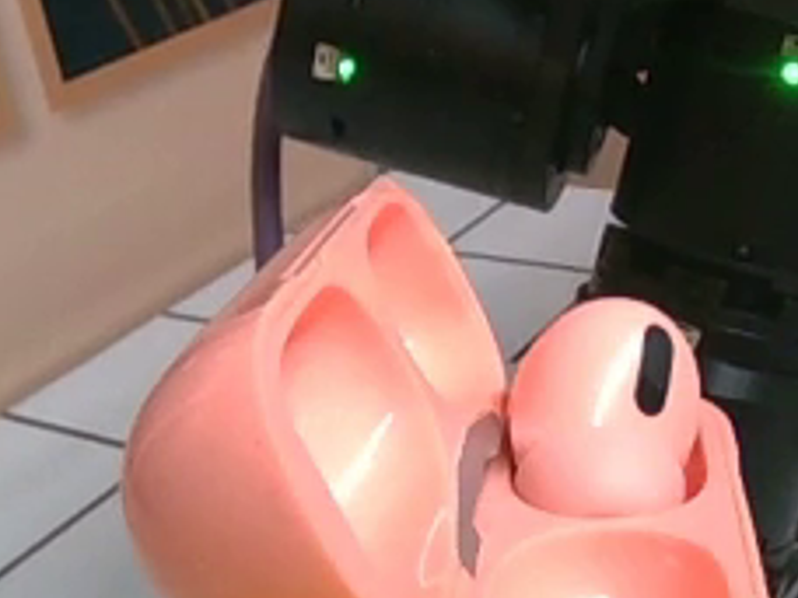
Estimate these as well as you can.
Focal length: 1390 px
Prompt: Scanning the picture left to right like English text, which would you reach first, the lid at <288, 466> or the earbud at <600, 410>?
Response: The lid.

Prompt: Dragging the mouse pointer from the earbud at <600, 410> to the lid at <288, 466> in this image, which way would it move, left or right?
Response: Left.

